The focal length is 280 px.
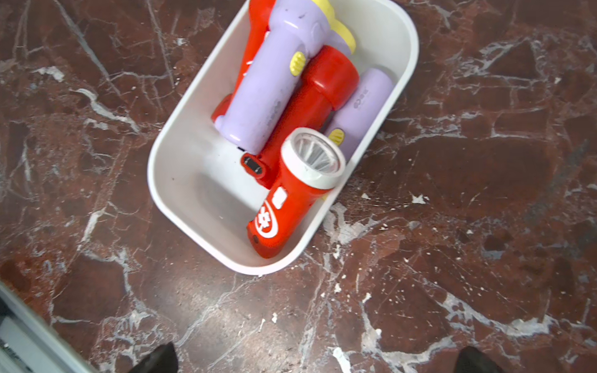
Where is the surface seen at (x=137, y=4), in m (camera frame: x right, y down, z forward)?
(-0.210, -0.222, 0.390)

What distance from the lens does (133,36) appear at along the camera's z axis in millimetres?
380

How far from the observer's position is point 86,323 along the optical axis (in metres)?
0.319

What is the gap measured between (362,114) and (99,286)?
332 millimetres

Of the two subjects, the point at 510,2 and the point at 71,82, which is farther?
the point at 71,82

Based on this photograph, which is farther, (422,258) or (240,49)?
(240,49)

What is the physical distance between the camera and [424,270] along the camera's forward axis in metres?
0.252

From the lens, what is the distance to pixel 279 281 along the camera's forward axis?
0.919ft

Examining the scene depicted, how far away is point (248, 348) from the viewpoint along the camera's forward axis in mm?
274

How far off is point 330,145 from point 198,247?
182 mm

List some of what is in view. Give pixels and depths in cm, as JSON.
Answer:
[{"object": "white storage tub", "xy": [204, 192], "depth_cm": 31.1}]

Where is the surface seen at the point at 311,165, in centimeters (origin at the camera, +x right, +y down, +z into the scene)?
(1.0, -1.4, 21.2)

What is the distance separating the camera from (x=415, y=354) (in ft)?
0.788

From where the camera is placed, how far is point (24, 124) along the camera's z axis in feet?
1.293

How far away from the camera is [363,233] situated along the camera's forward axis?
0.888ft

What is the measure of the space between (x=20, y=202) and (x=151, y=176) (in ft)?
0.809

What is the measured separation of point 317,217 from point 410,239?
10.3cm

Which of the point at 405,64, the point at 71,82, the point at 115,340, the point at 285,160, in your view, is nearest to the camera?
the point at 285,160
